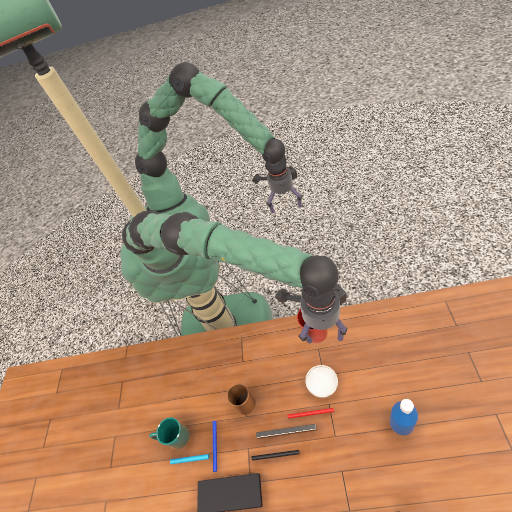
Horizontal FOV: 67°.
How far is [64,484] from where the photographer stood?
3.929 ft

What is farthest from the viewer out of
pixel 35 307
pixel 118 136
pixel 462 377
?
pixel 118 136

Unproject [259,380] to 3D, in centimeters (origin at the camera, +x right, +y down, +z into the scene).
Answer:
(1.1, 40.7, 125.5)

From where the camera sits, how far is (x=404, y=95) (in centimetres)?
330.1

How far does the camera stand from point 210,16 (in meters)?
5.30

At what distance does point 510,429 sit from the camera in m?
1.02

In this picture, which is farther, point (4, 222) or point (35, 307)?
point (4, 222)

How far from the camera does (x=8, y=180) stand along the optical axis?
392.4cm

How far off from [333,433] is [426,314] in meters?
0.49

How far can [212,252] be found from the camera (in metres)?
0.79

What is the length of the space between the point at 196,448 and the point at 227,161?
255.3cm

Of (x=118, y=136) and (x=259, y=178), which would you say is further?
(x=118, y=136)

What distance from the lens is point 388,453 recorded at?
3.456 ft

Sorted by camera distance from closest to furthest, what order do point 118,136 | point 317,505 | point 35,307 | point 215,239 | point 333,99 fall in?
point 215,239, point 317,505, point 35,307, point 333,99, point 118,136

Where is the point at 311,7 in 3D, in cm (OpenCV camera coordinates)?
(68.7, -307.4, 475.1)

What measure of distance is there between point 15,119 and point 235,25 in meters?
3.00

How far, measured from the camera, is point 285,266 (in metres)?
0.73

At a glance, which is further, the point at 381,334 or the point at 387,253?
the point at 387,253

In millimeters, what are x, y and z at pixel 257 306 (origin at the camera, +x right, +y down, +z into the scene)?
(8, 283, 2150)

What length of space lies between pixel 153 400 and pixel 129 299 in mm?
1457

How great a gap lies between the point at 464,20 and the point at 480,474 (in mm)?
4296

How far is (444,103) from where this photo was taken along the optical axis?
10.245 ft

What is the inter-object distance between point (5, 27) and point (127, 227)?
20.59 inches
